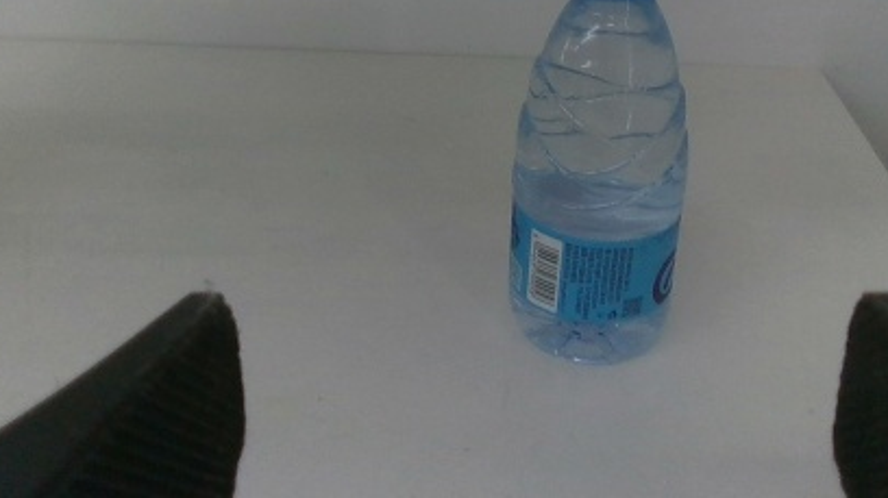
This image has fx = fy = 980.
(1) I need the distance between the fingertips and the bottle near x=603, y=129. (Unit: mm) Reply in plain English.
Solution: The bottle near x=603, y=129 lies roughly 231 mm from the fingertips.
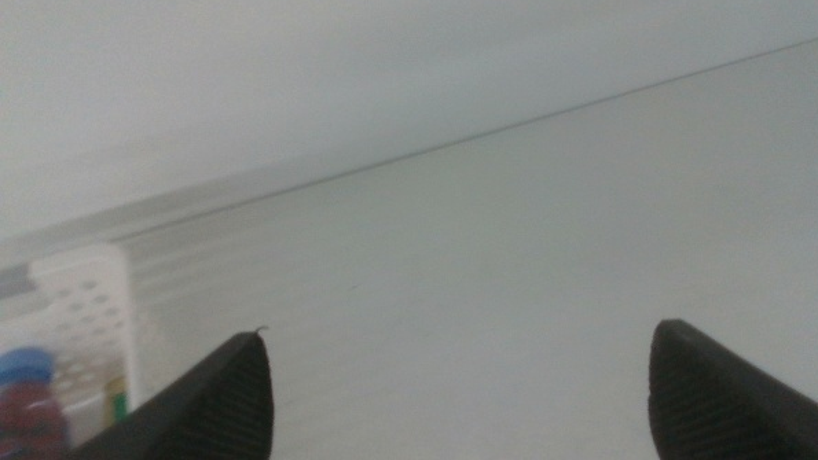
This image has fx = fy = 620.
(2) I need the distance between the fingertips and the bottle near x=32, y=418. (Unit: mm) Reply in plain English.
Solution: The bottle near x=32, y=418 lies roughly 388 mm from the fingertips.
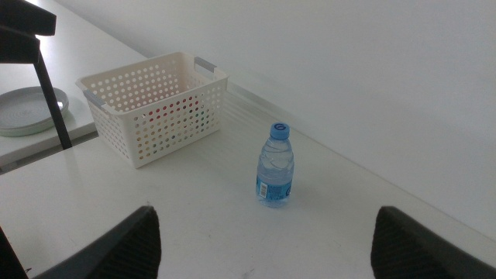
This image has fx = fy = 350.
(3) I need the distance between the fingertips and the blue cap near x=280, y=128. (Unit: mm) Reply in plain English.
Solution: The blue cap near x=280, y=128 lies roughly 450 mm from the fingertips.
